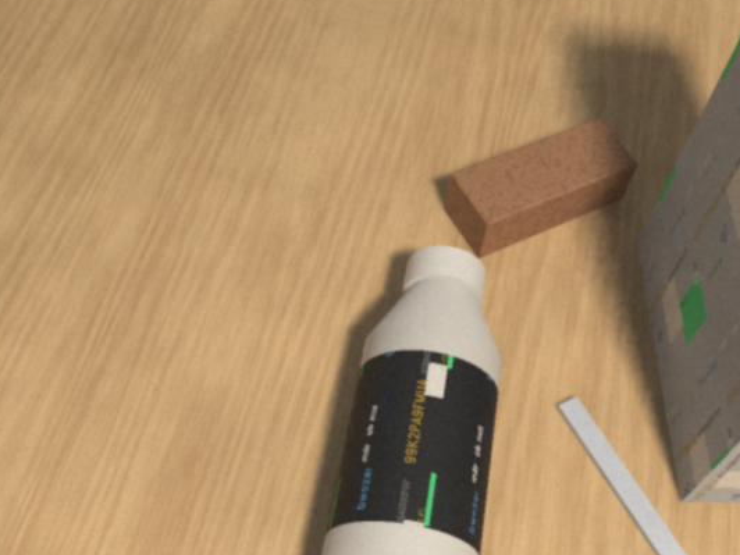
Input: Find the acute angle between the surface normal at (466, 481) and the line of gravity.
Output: 40 degrees.
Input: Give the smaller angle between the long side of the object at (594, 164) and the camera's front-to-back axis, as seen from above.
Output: 57 degrees.
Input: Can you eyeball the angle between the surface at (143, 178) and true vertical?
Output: 90 degrees.
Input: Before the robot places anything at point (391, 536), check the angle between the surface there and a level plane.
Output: 11 degrees.
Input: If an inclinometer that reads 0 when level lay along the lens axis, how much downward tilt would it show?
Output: 55 degrees.
